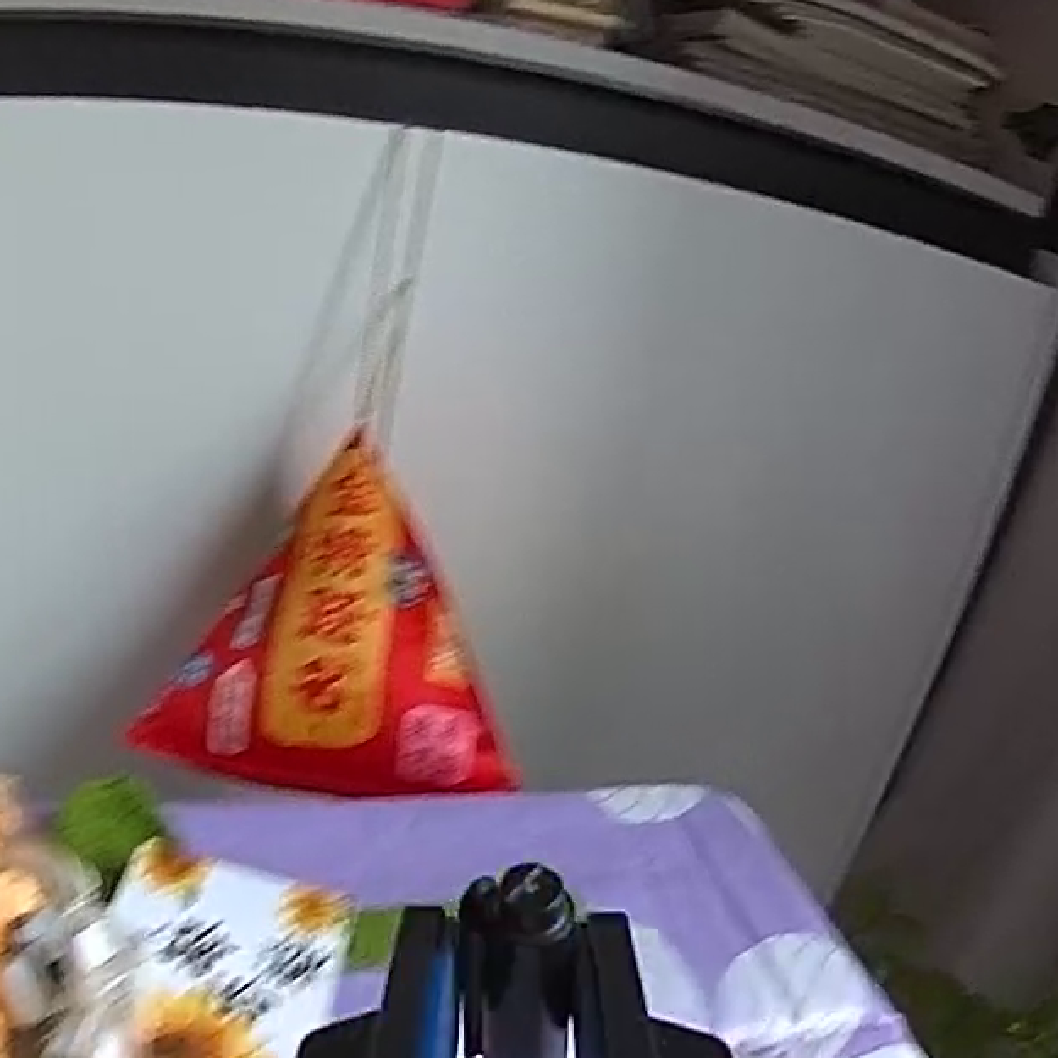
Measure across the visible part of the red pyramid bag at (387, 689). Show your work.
Real size: about 18.5 cm
Edges: (246, 584), (514, 784)
Size in the image = sqrt((514 - 246)^2 + (784 - 584)^2) = 334 px
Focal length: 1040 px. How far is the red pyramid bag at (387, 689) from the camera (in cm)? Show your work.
Depth = focal length * real size / size in the image = 1040 * 18.5 / 334 = 57.6 cm
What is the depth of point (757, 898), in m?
0.500
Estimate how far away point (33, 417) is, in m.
0.534
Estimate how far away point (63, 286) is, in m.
0.502
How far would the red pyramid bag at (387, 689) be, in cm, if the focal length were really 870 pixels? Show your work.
Depth = focal length * real size / size in the image = 870 * 18.5 / 334 = 48.2 cm
